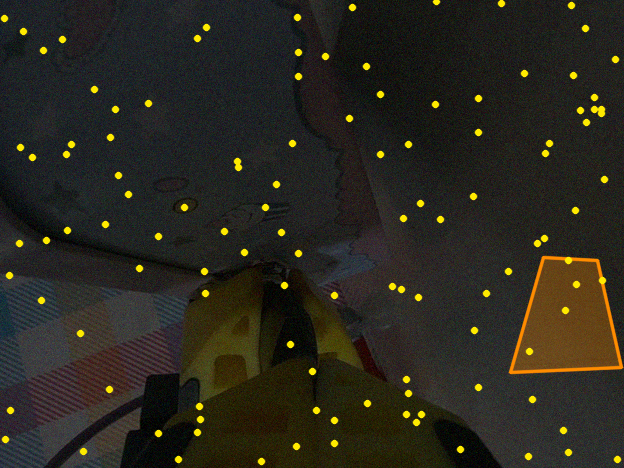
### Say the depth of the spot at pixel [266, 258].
12.3 centimetres.

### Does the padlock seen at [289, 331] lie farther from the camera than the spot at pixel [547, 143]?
Yes.

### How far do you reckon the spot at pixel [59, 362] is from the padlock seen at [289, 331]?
77.3 centimetres.

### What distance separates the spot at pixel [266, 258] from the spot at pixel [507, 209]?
7.2 centimetres.

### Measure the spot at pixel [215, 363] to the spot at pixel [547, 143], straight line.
10.4 centimetres.

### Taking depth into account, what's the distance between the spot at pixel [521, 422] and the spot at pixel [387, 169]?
12.2 centimetres.

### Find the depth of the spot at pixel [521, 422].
14.7 centimetres.

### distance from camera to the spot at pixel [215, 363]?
11.5 centimetres.

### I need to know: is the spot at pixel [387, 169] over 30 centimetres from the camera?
No.

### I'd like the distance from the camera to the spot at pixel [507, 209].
10.5 centimetres.

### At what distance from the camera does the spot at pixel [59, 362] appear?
69.6 centimetres.

